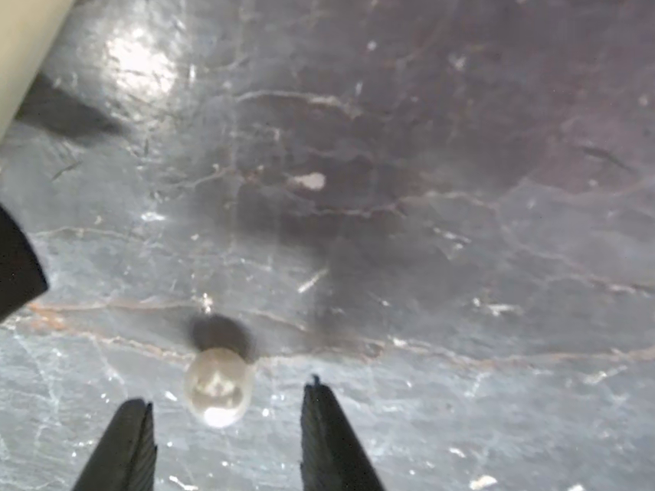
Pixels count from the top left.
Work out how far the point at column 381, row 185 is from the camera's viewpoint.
8.4cm.
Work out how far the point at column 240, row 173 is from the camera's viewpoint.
8.2cm.
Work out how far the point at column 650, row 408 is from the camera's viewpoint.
11.9cm.
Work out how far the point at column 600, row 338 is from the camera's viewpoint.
10.6cm.
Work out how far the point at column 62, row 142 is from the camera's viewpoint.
7.7cm.
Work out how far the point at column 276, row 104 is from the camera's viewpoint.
7.4cm.
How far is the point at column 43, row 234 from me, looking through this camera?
9.0cm.
